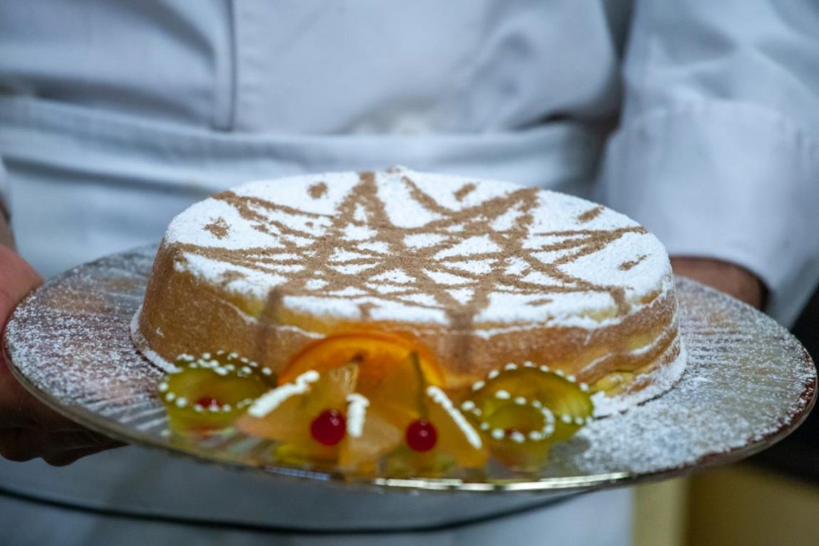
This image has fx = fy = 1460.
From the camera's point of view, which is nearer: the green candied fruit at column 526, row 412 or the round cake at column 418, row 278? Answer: the green candied fruit
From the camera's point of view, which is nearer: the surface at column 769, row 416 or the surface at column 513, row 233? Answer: the surface at column 769, row 416
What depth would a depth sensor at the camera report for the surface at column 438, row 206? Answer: 0.778 meters
